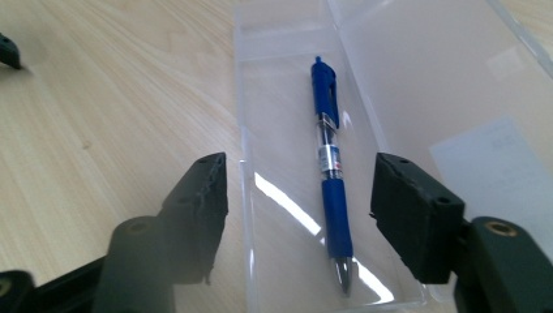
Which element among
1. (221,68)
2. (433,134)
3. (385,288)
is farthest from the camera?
(221,68)

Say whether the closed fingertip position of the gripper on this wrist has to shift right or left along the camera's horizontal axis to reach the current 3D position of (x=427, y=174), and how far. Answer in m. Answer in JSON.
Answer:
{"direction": "right", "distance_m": 0.036}

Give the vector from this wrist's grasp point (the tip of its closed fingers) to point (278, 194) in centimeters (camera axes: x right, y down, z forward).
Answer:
(-0.8, 1.5, 4.3)

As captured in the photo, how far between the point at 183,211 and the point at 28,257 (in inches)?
5.37

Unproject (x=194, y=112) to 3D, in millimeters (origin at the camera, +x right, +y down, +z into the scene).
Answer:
(-54, -29, 188)

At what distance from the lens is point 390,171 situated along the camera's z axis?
88 millimetres

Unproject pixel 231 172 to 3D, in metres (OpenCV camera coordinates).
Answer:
(-0.026, 0.010, 0.164)

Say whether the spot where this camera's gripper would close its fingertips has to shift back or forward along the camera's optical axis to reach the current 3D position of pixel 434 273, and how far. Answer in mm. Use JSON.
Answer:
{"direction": "back", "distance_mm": 38}

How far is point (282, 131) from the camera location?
17.7 cm

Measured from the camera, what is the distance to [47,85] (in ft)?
0.686

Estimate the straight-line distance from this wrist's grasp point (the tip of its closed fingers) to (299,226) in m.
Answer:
0.045

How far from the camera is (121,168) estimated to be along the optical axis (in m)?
0.169

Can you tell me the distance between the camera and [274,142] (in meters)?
0.173

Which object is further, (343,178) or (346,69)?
(346,69)

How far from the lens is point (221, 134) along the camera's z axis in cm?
17.8

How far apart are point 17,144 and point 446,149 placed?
259mm

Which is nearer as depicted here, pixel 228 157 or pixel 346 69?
pixel 228 157

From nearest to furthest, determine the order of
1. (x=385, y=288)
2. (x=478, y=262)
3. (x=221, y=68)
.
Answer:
(x=478, y=262) → (x=385, y=288) → (x=221, y=68)

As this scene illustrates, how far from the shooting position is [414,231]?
0.254ft

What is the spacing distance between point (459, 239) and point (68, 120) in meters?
0.227

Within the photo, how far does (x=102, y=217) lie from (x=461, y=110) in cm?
20.1

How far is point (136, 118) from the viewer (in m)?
0.189

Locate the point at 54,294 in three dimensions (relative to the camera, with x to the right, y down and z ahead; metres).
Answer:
(-0.045, 0.028, 0.057)

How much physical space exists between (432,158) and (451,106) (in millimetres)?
31

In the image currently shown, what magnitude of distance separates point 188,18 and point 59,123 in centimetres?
13.0

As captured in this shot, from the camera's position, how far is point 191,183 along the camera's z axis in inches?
3.12
